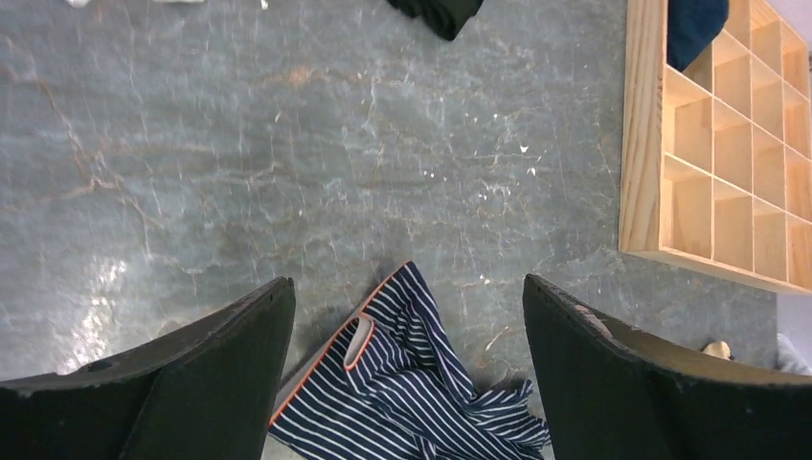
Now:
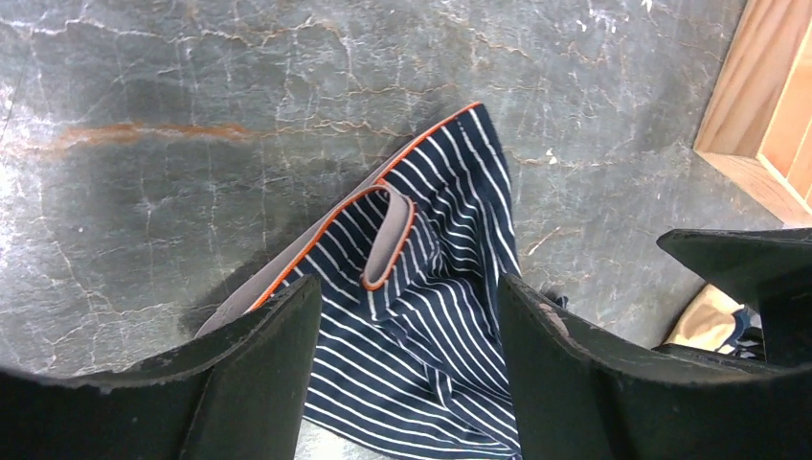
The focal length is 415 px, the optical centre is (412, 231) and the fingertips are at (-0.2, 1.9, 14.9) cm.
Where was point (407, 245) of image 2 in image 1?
[369, 345]
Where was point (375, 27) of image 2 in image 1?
[346, 232]
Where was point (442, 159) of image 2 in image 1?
[396, 295]
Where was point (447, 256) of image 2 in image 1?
[415, 355]
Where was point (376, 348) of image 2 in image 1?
[374, 423]
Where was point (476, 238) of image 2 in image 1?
[428, 340]
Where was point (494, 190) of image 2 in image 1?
[425, 308]
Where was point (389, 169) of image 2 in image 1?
[365, 306]
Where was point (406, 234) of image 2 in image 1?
[368, 339]
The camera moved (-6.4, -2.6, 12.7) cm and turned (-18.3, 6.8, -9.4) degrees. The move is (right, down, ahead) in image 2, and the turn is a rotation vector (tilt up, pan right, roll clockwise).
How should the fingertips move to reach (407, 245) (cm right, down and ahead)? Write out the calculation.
Same point in image 1: (369, 345)
Lens distortion: small
With the camera's turn undone = (369, 345) rotated by (18.3, -6.8, 9.4) degrees = (313, 199)
Parallax in x = 313 − 407 = -94 px
Pixels from centre = 313 − 412 = -99 px
Depth = (focal length × move right − pixels from centre × move ahead) ÷ parallax = (415 × (-6.4) − (-99) × 12.7) ÷ (-94) = (-2656 − (-1257.3)) ÷ (-94) = -1398.7 ÷ (-94) = 14.9 cm
Right of the camera = (x − centre x) × depth ÷ focal length = (407 − 412) × 14.9 ÷ 415 = -0.2 cm
Down from the camera = (y − centre y) × depth ÷ focal length = (245 − 231) × 14.9 ÷ 415 = 0.5 cm
From the fingertips = (right, down, depth) − fingertips = (-0.2, 0.5, 14.9) − (-0.2, 1.9, 14.9) = (0.0, -1.4, 0.0) cm
Between the fingers? maybe
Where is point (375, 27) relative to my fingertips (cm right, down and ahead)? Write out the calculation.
Same point in image 1: (346, 232)
Lens distortion: small
With the camera's turn undone = (346, 232) rotated by (18.3, -6.8, 9.4) degrees = (301, 77)
Parallax in x = 301 − 375 = -74 px
Pixels from centre = 301 − 412 = -111 px
Depth = (focal length × move right − pixels from centre × move ahead) ÷ parallax = (415 × (-6.4) − (-111) × 12.7) ÷ (-74) = (-2656 − (-1409.7)) ÷ (-74) = -1246.3 ÷ (-74) = 16.8 cm
Right of the camera = (x − centre x) × depth ÷ focal length = (375 − 412) × 16.8 ÷ 415 = -1.5 cm
Down from the camera = (y − centre y) × depth ÷ focal length = (27 − 231) × 16.8 ÷ 415 = -8.3 cm
From the fingertips = (right, down, depth) − fingertips = (-1.5, -8.3, 16.8) − (-0.2, 1.9, 14.9) = (-1.3, -10.2, 1.9) cm
Between the fingers? no
